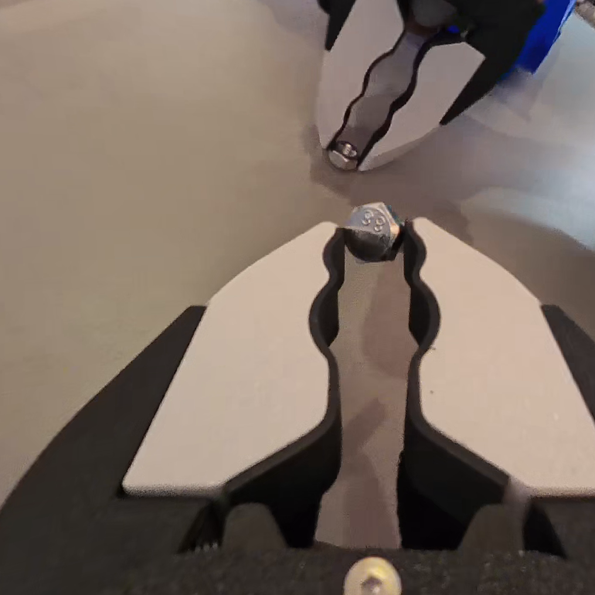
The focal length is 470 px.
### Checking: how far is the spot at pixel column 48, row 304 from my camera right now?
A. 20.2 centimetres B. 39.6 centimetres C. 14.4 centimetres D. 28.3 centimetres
A

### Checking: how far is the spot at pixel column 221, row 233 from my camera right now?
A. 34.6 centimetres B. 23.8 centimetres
B

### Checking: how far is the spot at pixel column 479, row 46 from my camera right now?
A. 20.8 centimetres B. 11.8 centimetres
A

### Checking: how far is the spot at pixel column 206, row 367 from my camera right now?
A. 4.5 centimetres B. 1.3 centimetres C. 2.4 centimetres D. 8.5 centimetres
D

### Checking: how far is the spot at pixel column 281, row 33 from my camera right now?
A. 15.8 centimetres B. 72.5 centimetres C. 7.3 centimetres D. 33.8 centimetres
D

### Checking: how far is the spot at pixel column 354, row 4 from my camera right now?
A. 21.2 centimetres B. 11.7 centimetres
A

